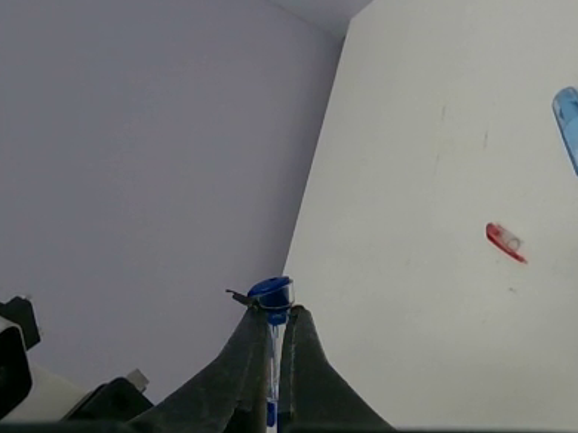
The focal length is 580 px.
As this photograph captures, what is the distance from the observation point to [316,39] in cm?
97.0

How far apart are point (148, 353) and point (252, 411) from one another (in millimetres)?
728

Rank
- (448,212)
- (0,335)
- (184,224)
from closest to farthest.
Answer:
(0,335) < (448,212) < (184,224)

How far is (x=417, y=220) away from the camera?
558 millimetres

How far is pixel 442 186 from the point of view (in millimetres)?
541

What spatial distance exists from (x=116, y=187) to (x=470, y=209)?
49.1 centimetres

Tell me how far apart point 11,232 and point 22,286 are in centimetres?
7.0

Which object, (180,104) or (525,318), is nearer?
(525,318)

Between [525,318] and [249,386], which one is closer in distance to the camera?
[249,386]

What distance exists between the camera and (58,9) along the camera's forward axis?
31.51 inches

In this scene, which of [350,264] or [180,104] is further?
[180,104]

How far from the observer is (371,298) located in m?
0.581

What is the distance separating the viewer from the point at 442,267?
1.632ft

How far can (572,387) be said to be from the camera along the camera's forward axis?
341mm

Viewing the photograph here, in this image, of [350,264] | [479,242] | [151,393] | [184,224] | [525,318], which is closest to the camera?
[525,318]

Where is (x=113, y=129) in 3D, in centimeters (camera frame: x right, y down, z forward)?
(-23.8, -11.7, 80.3)

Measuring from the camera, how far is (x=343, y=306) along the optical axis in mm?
627

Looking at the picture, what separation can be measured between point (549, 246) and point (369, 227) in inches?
10.07

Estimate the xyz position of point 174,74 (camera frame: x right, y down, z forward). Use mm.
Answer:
(-165, -203, 855)

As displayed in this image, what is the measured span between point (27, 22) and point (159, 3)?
0.184 m

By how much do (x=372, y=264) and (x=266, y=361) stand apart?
0.503 meters

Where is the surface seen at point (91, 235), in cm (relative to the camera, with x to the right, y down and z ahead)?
(-25.9, 2.5, 76.7)

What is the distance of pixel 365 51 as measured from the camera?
0.825 m
